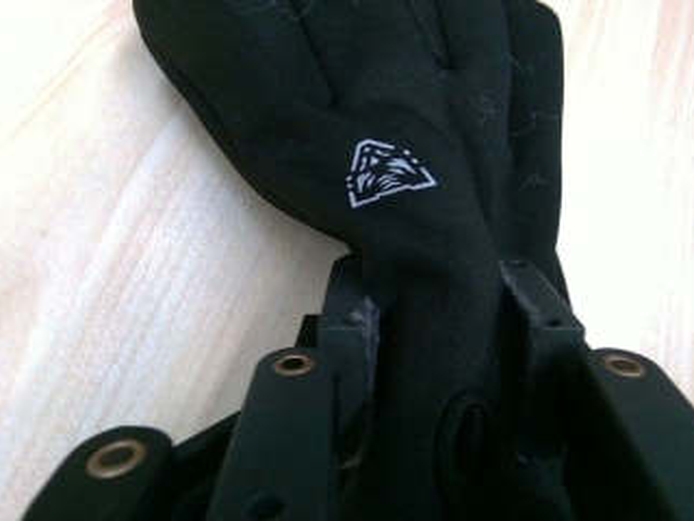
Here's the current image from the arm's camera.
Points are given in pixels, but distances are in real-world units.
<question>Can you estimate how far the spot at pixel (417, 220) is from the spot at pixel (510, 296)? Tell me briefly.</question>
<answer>22mm or so.</answer>
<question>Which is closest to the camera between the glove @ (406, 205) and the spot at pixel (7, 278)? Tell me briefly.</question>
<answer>Looks like the glove @ (406, 205).</answer>
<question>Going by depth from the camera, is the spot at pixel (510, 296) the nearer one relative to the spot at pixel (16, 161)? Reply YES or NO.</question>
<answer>YES</answer>
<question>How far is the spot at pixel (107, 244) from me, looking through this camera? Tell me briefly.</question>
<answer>Depth: 115mm.</answer>
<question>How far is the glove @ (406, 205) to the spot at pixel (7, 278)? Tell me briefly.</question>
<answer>Straight line: 91mm.</answer>
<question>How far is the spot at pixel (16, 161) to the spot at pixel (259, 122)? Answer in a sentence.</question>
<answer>That's roughly 66mm.</answer>
